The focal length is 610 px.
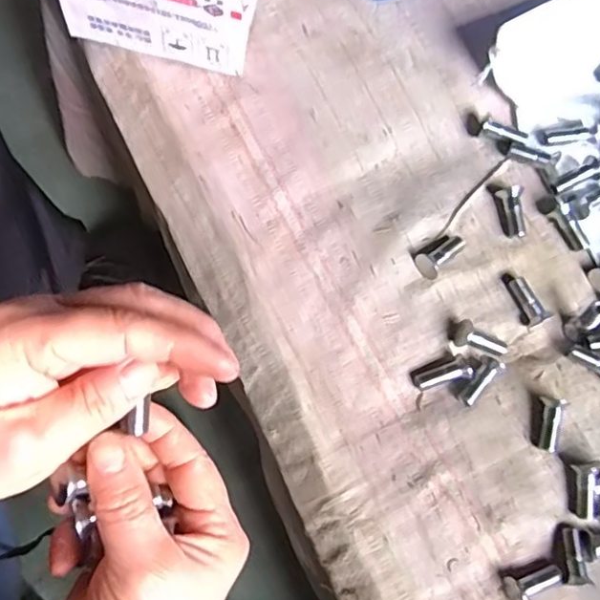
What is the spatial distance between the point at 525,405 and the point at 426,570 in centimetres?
12.9

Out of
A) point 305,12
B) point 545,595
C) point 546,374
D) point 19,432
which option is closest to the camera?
point 19,432

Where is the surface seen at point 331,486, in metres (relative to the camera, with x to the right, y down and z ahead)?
(0.020, 0.120, 0.387)

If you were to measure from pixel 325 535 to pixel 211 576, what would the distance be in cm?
17.5

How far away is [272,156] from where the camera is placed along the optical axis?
1.472 feet

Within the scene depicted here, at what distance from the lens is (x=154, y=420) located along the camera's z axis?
257mm

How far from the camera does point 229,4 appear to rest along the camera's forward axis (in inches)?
15.40

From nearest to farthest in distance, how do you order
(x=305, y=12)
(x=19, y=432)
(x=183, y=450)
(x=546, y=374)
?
(x=19, y=432) → (x=183, y=450) → (x=546, y=374) → (x=305, y=12)

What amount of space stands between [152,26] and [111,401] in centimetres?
30.3

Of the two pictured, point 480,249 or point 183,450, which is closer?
point 183,450

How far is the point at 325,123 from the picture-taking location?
461 millimetres

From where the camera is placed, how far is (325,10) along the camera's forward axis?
0.490 meters

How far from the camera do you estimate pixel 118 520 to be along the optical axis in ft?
0.732

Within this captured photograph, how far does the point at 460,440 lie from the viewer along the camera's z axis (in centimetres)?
40.4

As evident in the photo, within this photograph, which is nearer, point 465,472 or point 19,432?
point 19,432

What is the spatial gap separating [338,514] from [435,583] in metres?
0.073

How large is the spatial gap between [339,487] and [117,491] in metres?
0.191

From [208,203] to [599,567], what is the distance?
0.353 metres

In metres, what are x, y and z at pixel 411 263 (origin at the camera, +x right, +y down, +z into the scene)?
(0.078, -0.025, 0.434)

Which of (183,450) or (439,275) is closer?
(183,450)

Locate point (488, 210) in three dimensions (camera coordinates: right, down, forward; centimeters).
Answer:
(13.6, -6.4, 45.4)

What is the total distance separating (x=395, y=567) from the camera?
37.7cm

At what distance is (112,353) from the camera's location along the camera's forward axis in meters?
0.212
